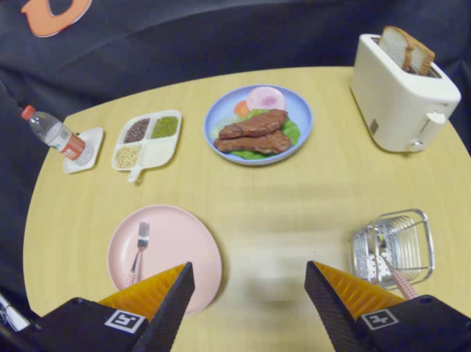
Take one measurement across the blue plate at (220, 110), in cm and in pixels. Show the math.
Real size ≈ 20.1 cm
Edge pixels: (204, 124), (311, 124)
Size in pixels = 311 − 204 = 107 px
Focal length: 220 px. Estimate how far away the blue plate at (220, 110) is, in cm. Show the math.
Distance = focal length × real size ÷ size in pixels = 220 × 20.1 ÷ 107 = 41.3 cm
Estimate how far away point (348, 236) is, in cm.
29.3
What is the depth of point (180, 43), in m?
0.496
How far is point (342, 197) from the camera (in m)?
0.326
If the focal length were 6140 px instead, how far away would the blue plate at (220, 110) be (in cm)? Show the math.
Distance = focal length × real size ÷ size in pixels = 6140 × 20.1 ÷ 107 = 1153.4 cm
